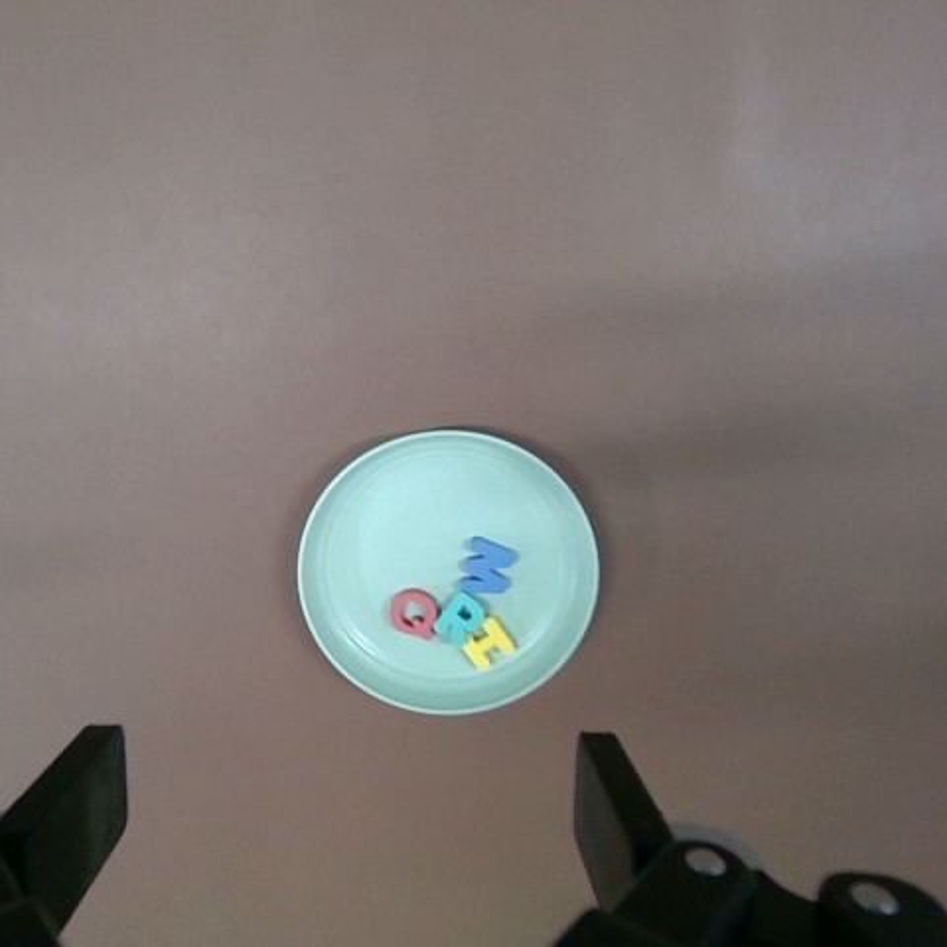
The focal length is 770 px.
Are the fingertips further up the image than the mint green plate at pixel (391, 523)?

No.

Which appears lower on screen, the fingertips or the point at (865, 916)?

In the photo, the point at (865, 916) appears lower than the fingertips.

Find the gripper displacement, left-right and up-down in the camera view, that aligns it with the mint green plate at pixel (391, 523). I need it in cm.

Slide 0.3 cm right and 0.2 cm up.

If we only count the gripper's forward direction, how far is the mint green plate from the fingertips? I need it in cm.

Approx. 36.3 cm.

